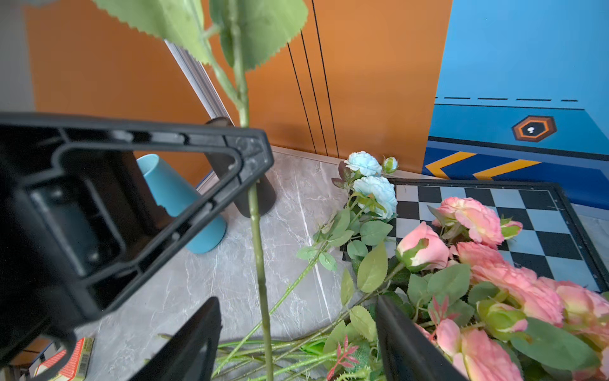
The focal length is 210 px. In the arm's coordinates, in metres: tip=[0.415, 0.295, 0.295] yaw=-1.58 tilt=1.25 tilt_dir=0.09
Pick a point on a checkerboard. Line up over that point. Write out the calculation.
Checkerboard: pixel (527, 230)
Going straight down, the gripper lands at: (347, 366)
Offset right in the picture ≈ 0.270 m
Offset up in the picture ≈ 0.142 m
Picture right, in the arm's axes = (cos(yaw), sin(yaw)) = (cos(-1.58), sin(-1.58)) = (-0.009, -1.000)
Picture up, in the arm's axes = (-sin(yaw), cos(yaw)) = (1.000, -0.009)
Move = offset right · picture right + offset up · picture up = 0.270 · (-0.009, -1.000) + 0.142 · (1.000, -0.009) = (0.140, -0.271) m
Goal = tip + move = (0.415, 0.295) + (0.140, -0.271) = (0.555, 0.024) m
Distance to move = √(0.140² + (-0.271)²) = 0.305 m
Already lined up (within 0.02 m)? 0.305 ≥ 0.02, so no
